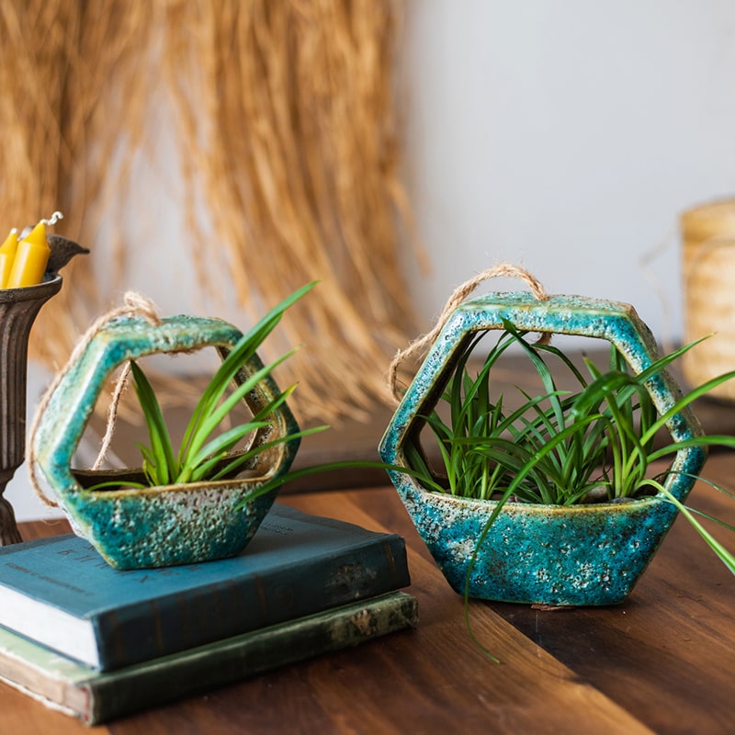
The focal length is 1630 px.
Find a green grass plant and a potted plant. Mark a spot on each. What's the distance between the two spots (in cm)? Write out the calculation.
Green grass plant: at (211, 416), depth: about 87.7 cm
Potted plant: at (170, 479), depth: about 88.8 cm
Offset in the image plane: about 4.2 cm
Depth offset = 88.8 - 87.7 = 1.1 cm
Total distance = sqrt(offset in the image plane^2 + depth offset^2) = sqrt(4.2^2 + 1.1^2) = 4.3 cm
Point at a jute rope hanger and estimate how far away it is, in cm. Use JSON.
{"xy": [125, 310], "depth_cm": 87.3}
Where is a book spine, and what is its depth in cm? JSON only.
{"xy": [243, 655], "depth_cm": 84.3}
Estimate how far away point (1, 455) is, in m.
0.981
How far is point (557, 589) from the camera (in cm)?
93.1
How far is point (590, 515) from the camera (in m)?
0.912
